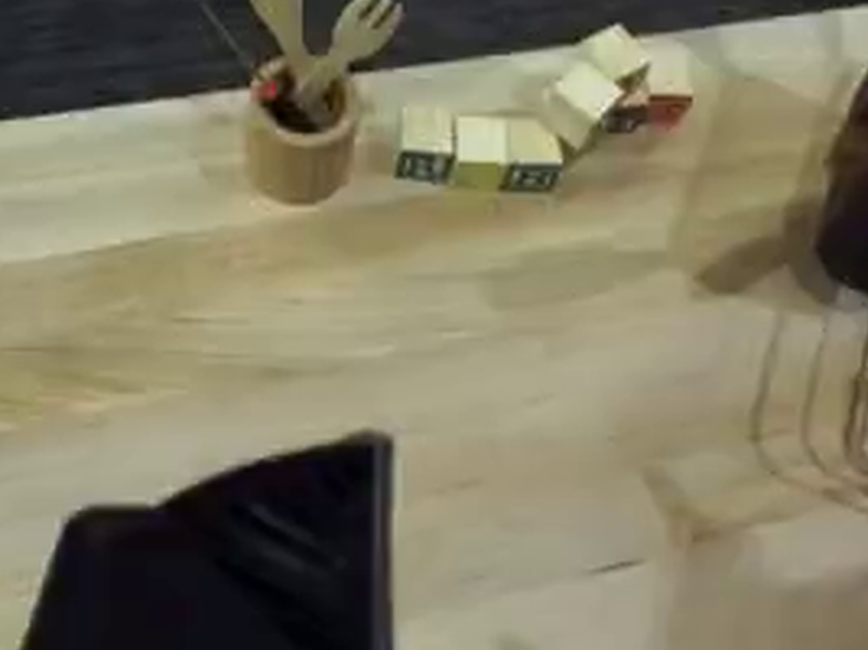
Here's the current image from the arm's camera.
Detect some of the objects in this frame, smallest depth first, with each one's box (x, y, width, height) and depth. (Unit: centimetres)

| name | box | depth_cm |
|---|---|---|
| wooden cup | [244, 58, 117, 147] | 62.7 |
| wooden block | [540, 62, 84, 91] | 64.7 |
| wooden block | [397, 107, 58, 75] | 65.7 |
| wooden block | [449, 117, 58, 75] | 66.2 |
| wooden block | [504, 117, 62, 75] | 66.2 |
| wooden block | [582, 23, 68, 68] | 66.6 |
| wooden block | [647, 52, 45, 75] | 70.3 |

